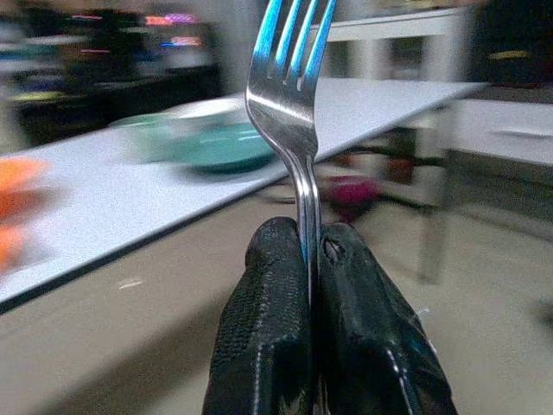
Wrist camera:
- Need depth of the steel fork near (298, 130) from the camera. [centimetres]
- Maybe 11.3 centimetres.
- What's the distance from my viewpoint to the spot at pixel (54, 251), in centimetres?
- Roughly 38.4 centimetres.
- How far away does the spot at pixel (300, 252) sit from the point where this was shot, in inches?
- About 3.1 inches.
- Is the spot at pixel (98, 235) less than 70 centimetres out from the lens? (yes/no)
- Yes.
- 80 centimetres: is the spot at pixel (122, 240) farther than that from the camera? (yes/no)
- No.
